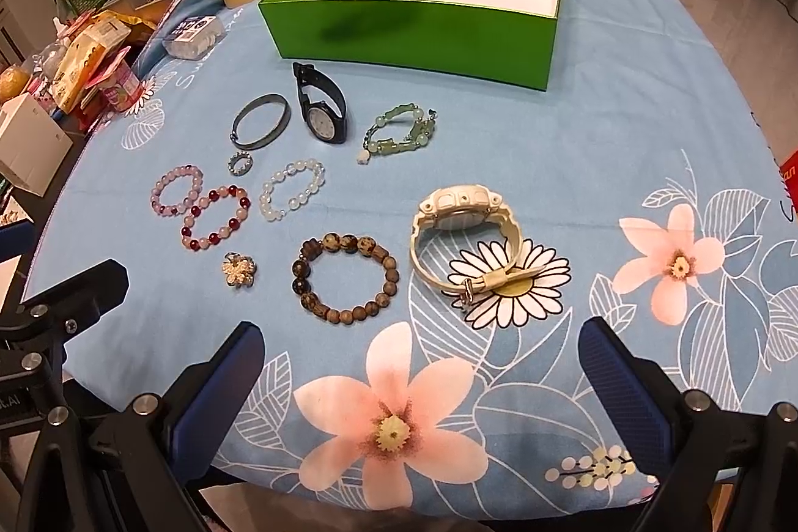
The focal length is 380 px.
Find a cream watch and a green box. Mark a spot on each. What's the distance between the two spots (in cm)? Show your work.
Cream watch: at (458, 207), depth ~ 20.5 cm
Green box: at (488, 28), depth ~ 25.9 cm
Gap in the image plane ~ 14.1 cm
Depth gap = 25.9 - 20.5 = 5.4 cm
Straight-line distance = sqrt(gap in the image plane**2 + depth gap**2) = sqrt(14.1**2 + 5.4**2) = 15.1 cm
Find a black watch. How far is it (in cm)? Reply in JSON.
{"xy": [325, 125], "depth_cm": 27.7}
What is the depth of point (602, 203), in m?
0.239
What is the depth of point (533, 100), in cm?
29.1
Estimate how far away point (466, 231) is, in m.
0.239
